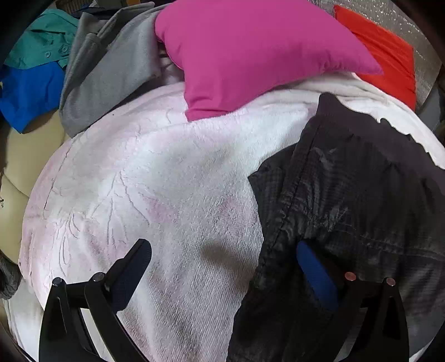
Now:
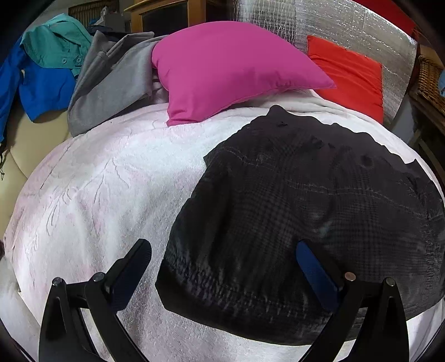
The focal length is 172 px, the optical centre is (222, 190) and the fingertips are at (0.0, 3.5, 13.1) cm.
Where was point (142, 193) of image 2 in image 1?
[170, 238]
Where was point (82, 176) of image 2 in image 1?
[87, 196]
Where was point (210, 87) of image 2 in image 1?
[244, 67]
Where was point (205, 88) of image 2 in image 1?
[237, 69]
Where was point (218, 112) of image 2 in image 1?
[254, 98]
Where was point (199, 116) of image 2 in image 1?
[229, 105]
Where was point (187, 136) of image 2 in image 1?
[218, 137]
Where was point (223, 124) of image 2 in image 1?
[265, 119]
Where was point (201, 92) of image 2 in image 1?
[232, 74]
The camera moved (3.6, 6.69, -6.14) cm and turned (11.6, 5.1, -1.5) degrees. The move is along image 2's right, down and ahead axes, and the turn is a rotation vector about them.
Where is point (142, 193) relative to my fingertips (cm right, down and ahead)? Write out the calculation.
Match in image 1: (170, 238)
Lens distortion: small
Corrected for the turn = (170, 238) rotated by (-11.6, -5.1, 1.5) degrees = (146, 279)
Parallax in y = 279 − 193 = 86 px
Pixels from centre = 279 − 190 = 89 px
Depth = (focal length × move down − pixels from centre × move ahead) / parallax = (172 × 6.69 − 89 × (-6.14)) / 86 = (1150.68 − (-546.46)) / 86 = 1697.14 / 86 = 19.7 cm
Right of the camera ≈ -9.9 cm
Down from the camera ≈ 0.4 cm
Offset = (right, down, depth) − fingertips = (-9.9, 0.4, 19.7) − (0.0, 3.5, 13.1) = (-9.9, -3.1, 6.6) cm
Between the fingers? no
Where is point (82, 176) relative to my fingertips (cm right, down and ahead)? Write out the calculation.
Match in image 1: (87, 196)
Lens distortion: too large to triangulate
Depth ≈ 22.2 cm
Right of the camera ≈ -24.2 cm
Down from the camera ≈ -2.4 cm
Offset = (right, down, depth) − fingertips = (-24.2, -2.4, 22.2) − (0.0, 3.5, 13.1) = (-24.2, -5.9, 9.1) cm
Between the fingers? no
